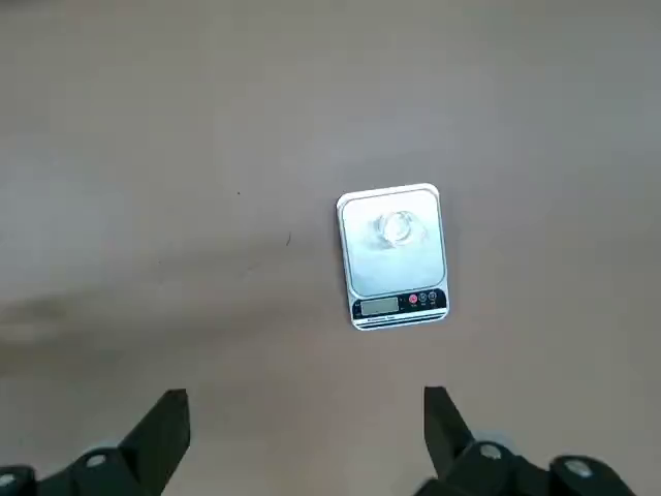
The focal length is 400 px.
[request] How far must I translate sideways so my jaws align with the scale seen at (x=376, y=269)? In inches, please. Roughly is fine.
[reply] I'd say 3 inches to the right.
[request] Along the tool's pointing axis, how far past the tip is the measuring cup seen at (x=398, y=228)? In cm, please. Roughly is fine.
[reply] 41 centimeters more.
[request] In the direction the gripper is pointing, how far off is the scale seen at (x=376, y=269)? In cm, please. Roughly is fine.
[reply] Estimated 42 centimeters.
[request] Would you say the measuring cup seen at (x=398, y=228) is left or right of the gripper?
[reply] The answer is right.
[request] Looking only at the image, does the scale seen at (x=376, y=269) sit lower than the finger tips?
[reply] No.
